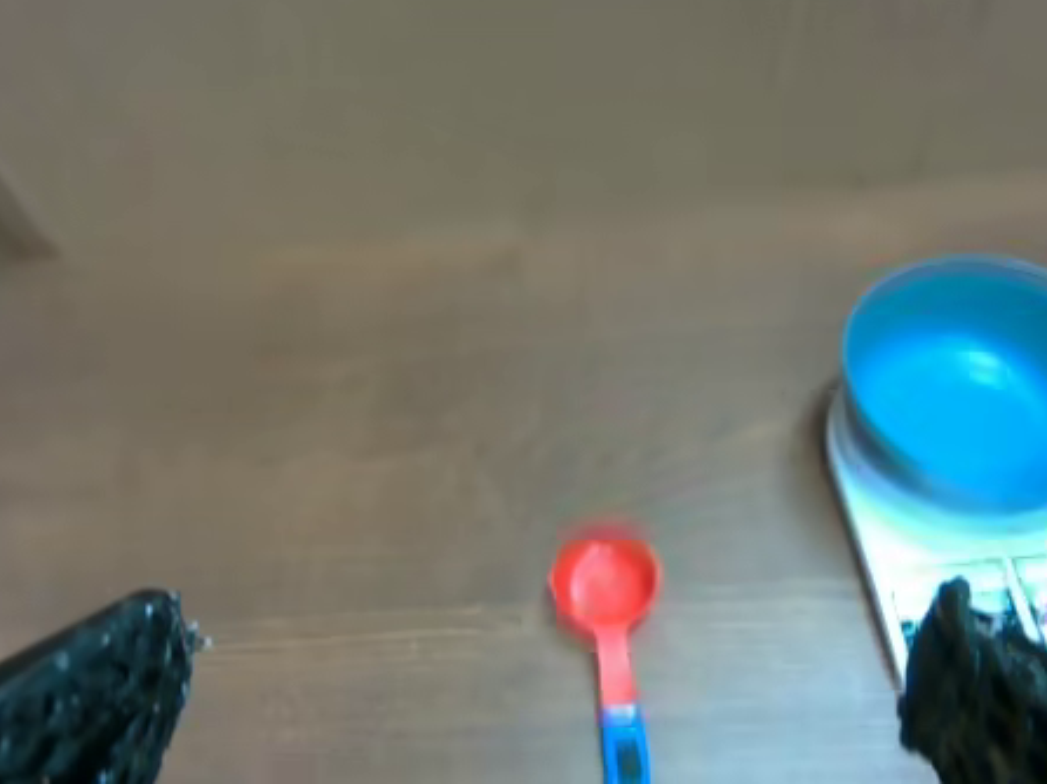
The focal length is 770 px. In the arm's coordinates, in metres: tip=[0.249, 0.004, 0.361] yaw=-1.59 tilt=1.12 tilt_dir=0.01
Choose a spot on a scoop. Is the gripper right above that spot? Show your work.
Scoop: pixel (606, 571)
Where the gripper would land: below the picture
Gap right in the picture ~ 0.005 m
Gap up in the picture ~ 0.160 m
Picture right, in the arm's axes = (cos(yaw), sin(yaw)) = (cos(-1.59), sin(-1.59)) = (-0.019, -1.000)
Picture up, in the arm's axes = (-sin(yaw), cos(yaw)) = (1.000, -0.019)
Move = gap right * picture right + gap up * picture up = 0.005 * (-0.019, -1.000) + 0.160 * (1.000, -0.019) = (0.160, -0.008) m
Goal = tip + move = (0.249, 0.004) + (0.160, -0.008) = (0.409, -0.004) m
Length of the move = sqrt(0.160**2 + (-0.008)**2) = 0.160 m
Lined up (within 0.02 m)? 0.160 >= 0.02, so no
